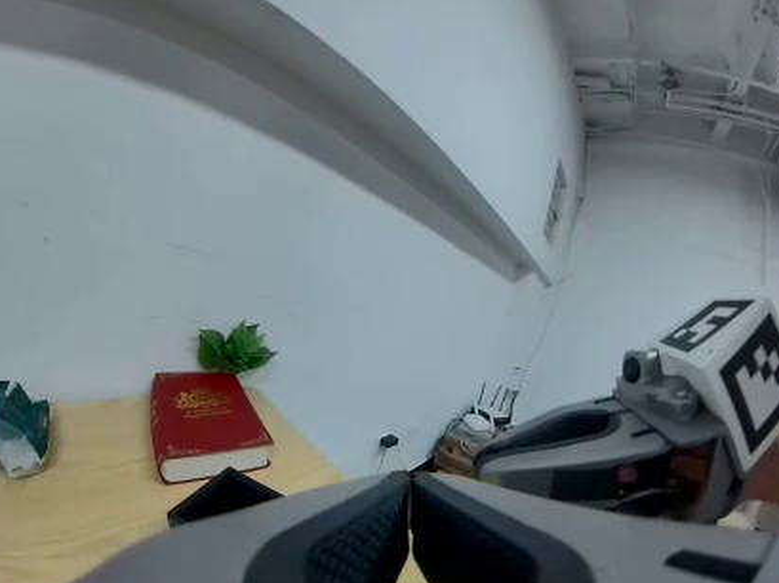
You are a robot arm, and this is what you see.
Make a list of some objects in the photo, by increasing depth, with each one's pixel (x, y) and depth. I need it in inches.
- red hardcover book: [204, 425]; 16.1 in
- green leafy plant: [244, 349]; 24.1 in

